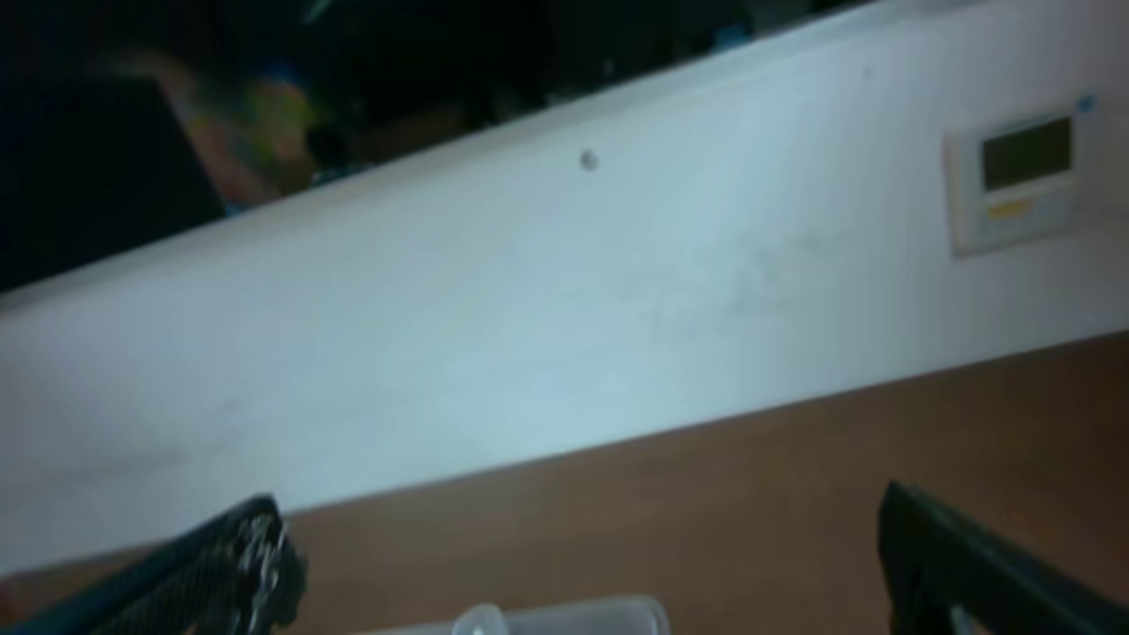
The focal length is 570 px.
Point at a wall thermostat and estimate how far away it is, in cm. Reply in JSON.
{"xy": [1025, 161], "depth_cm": 55.2}
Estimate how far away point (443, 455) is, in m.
0.73
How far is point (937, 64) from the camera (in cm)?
53.4
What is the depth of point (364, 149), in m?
0.62
